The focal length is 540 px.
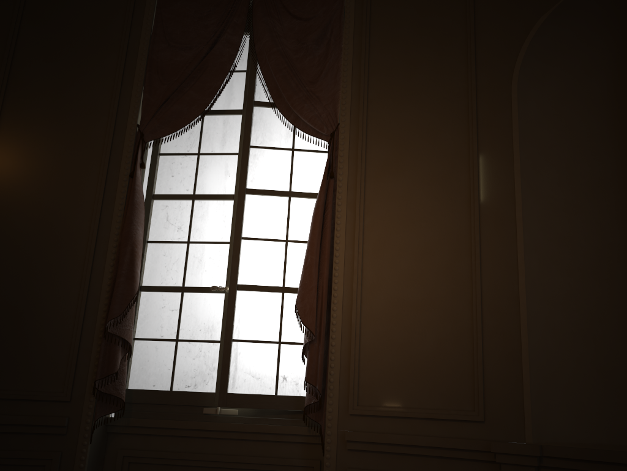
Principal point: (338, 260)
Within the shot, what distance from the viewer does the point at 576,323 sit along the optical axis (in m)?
2.72

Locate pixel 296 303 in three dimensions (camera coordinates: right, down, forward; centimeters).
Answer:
(-24, 24, 304)

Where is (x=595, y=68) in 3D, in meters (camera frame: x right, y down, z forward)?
(1.42, -1.06, 3.01)

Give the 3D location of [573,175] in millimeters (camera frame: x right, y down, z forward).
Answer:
(1266, -460, 2928)

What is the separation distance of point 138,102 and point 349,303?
6.27ft

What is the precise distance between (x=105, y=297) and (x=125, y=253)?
0.99ft

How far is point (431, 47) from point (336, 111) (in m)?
0.68

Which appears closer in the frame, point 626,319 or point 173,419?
point 626,319

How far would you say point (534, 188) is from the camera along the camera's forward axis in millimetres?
2822

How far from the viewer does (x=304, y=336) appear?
3.25 m

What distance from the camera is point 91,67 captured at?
11.5 ft

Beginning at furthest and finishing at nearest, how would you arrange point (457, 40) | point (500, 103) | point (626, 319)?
point (457, 40) → point (500, 103) → point (626, 319)

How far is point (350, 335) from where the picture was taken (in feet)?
9.72

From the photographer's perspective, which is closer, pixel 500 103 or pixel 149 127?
pixel 500 103

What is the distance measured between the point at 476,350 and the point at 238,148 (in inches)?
81.1

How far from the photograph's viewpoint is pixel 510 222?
2717 mm

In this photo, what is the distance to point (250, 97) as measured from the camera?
141 inches

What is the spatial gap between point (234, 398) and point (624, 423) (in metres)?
2.02

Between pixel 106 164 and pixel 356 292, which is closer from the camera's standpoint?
pixel 356 292

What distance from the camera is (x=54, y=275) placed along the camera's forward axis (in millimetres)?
3172

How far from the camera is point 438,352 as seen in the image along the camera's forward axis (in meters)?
2.75

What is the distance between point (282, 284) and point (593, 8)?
229 cm

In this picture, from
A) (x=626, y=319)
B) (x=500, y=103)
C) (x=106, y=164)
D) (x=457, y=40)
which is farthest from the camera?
(x=106, y=164)
